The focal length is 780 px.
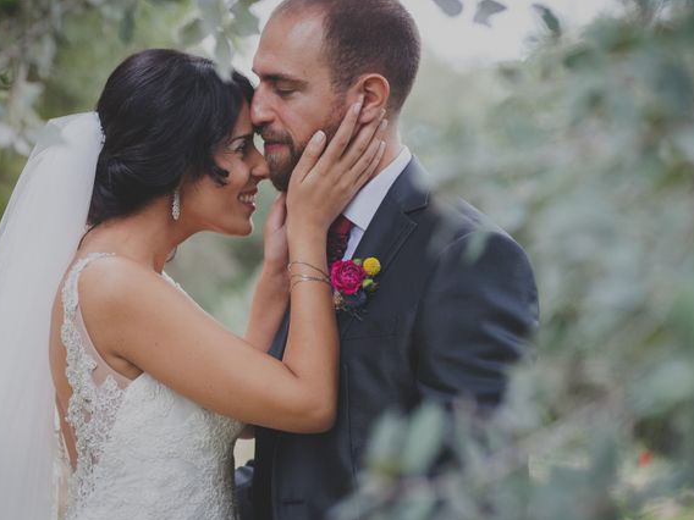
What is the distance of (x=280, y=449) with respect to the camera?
2.63 meters

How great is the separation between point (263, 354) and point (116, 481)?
0.76 metres

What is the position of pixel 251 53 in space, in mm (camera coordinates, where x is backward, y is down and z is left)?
(-2887, -769, 356)

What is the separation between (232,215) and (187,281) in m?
11.5

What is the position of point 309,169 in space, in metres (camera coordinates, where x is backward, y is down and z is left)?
(-2.66, -0.31, 0.13)

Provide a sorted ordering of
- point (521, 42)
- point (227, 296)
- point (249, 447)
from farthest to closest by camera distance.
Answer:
point (227, 296), point (249, 447), point (521, 42)

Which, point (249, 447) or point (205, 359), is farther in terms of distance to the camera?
point (249, 447)

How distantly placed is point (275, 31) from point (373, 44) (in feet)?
1.17

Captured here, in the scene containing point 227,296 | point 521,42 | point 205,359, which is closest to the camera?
point 521,42

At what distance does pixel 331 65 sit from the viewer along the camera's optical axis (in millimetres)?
2753

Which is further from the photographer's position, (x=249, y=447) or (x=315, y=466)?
(x=249, y=447)

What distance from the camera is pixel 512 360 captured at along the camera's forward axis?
94.0 inches

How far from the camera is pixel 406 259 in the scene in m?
2.56

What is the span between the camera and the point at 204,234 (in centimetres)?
1445

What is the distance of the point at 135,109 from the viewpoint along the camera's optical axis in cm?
274

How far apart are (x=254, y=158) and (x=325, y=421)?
1.03 m

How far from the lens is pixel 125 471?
8.94 ft

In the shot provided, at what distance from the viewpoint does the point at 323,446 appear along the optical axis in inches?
100

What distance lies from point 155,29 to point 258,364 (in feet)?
21.3

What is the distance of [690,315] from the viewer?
623mm

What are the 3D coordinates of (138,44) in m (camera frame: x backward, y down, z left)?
(-7.16, -1.99, 1.92)

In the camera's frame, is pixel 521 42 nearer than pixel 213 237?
Yes

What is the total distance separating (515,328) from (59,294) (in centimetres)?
158
